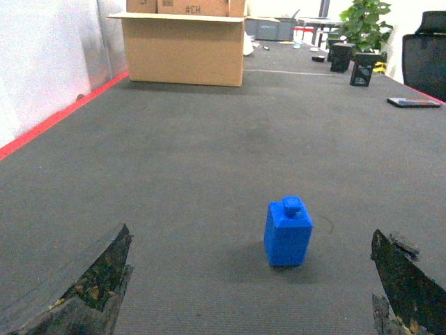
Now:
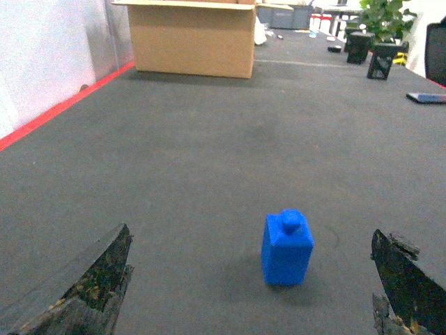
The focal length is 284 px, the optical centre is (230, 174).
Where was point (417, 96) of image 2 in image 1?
[397, 101]
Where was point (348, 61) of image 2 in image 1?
[331, 70]
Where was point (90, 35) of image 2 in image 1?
[85, 47]
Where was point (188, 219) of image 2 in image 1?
[193, 213]
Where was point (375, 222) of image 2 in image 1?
[365, 211]
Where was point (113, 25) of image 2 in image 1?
[107, 37]
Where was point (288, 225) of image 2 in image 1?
[290, 209]
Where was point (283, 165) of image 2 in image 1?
[277, 163]
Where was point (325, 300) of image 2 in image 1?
[324, 278]
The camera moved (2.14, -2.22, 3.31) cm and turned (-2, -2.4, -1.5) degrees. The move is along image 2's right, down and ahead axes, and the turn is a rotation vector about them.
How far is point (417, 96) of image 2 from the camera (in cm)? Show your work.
Same point in image 1: (397, 101)
Lens distortion: small
Corrected for the turn = (397, 101) rotated by (2, 2.4, 1.5) degrees = (417, 93)
Shift in y = 93 - 96 = -3 px, too small to triangulate
Estimated depth ~ 95.9 cm
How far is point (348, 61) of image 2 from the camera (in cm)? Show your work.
Same point in image 1: (331, 70)
Lens distortion: small
Corrected for the turn = (331, 70) rotated by (2, 2.4, 1.5) degrees = (349, 60)
Shift in x = 349 - 348 = 1 px, too small to triangulate
Estimated depth ~ 143.7 cm
